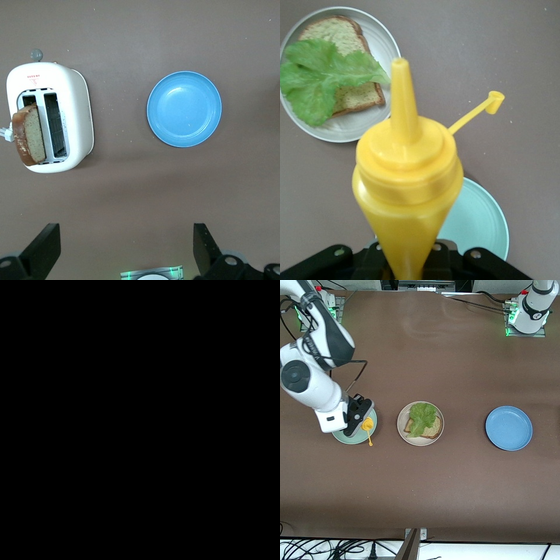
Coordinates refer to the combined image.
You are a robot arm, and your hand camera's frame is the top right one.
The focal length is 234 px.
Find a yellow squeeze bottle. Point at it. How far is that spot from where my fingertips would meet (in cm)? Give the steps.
Where the fingertips would meet: at (416, 230), depth ~ 16.4 cm
Yellow squeeze bottle: at (406, 193), depth ~ 8.0 cm
Forward = object depth - fingertip depth = 8.0 - 16.4 = -8.4 cm
Right of the fingertips ~ 0.2 cm
Down from the fingertips ~ -4.4 cm
Distance = sqrt(forward**2 + right**2 + down**2) = sqrt((-8.4)**2 + 0.2**2 + (-4.4)**2) = 9.5 cm
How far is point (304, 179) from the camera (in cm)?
39.1
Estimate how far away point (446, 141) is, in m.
0.090
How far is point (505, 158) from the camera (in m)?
0.351
